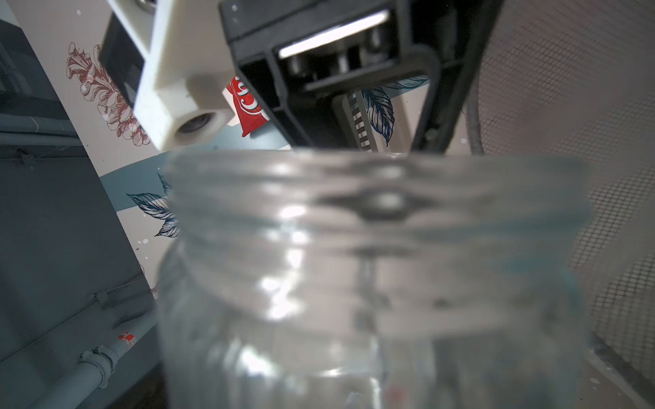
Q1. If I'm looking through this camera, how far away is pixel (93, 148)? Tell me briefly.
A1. Looks like 21.6 inches.

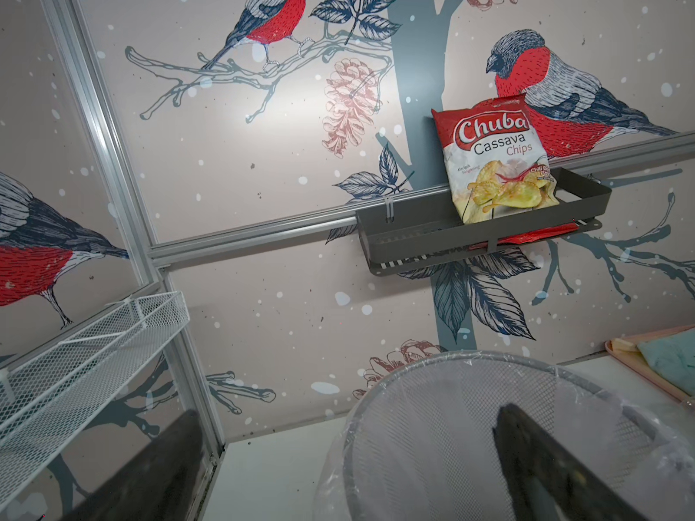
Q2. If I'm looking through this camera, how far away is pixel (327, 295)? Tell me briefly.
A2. Looks like 25.3 inches.

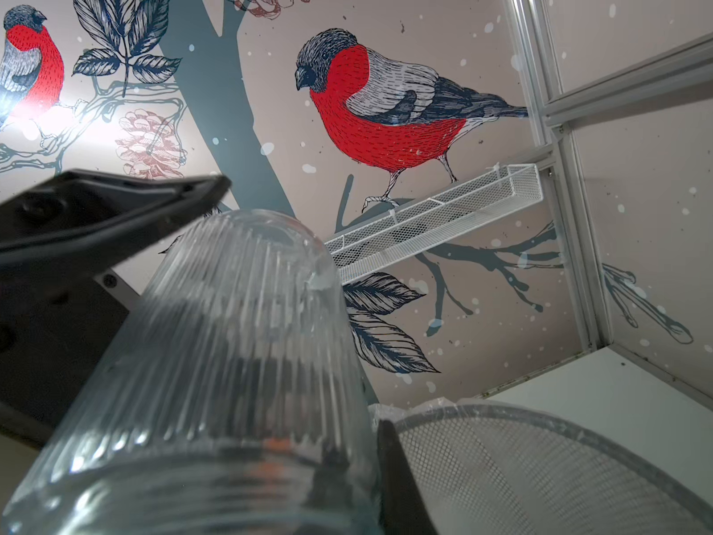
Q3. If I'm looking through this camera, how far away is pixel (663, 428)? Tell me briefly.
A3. Looks like 16.0 inches.

